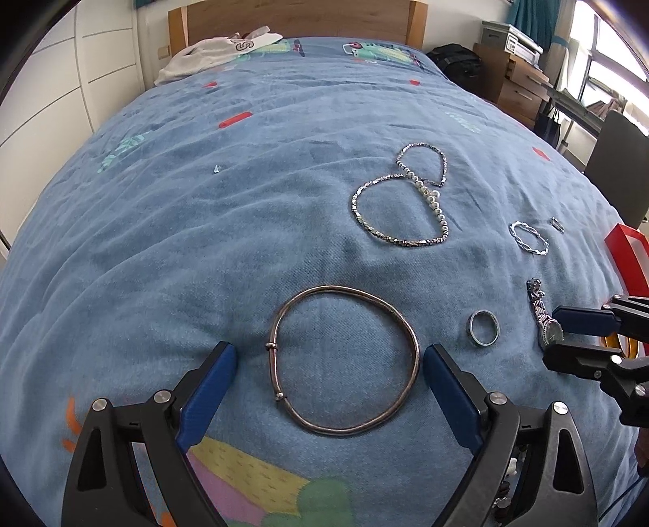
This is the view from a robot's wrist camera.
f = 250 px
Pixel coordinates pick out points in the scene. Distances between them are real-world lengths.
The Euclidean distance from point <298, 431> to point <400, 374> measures 5 cm.
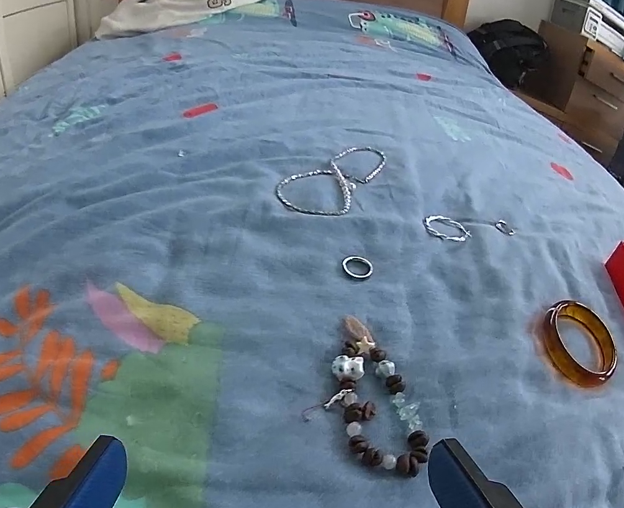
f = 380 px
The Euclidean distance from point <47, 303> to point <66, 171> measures 18 cm.
